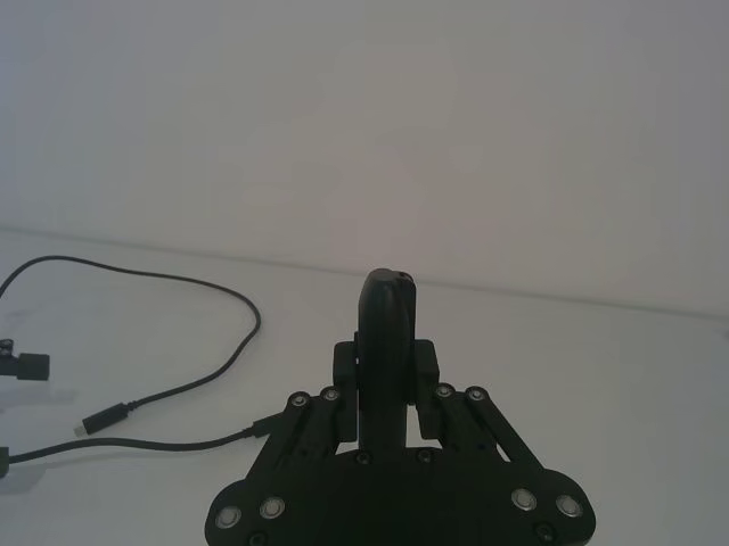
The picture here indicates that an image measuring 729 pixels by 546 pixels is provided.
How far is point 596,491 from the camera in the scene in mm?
257

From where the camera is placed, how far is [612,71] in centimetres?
36.8

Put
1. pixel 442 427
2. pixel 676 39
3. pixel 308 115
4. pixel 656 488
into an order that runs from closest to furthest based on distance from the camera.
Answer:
1. pixel 442 427
2. pixel 656 488
3. pixel 676 39
4. pixel 308 115

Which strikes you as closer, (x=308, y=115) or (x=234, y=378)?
(x=234, y=378)

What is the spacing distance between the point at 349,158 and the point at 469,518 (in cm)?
40.0

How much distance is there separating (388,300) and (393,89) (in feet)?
1.04

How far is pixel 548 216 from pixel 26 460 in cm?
46.0

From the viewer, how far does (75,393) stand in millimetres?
342

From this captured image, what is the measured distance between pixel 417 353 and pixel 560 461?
17.4 centimetres

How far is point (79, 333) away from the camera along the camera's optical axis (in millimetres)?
404

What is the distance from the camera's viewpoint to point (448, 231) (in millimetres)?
471

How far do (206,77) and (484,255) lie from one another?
33.7 centimetres

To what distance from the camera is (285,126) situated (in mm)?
454

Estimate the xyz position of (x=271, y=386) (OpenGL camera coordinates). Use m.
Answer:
(-0.070, -0.088, -0.348)

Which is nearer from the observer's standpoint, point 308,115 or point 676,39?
point 676,39

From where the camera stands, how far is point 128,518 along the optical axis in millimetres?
255

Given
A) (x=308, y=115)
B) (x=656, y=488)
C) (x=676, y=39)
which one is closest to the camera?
(x=656, y=488)

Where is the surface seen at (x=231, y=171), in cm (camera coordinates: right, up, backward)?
(-14.4, 11.4, -49.6)

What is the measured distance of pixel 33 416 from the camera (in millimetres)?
318

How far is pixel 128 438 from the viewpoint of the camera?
0.30m

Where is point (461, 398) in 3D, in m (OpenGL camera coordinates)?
(0.032, -0.040, -0.144)

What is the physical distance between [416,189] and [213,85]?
230mm

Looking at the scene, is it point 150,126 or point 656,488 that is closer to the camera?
point 656,488
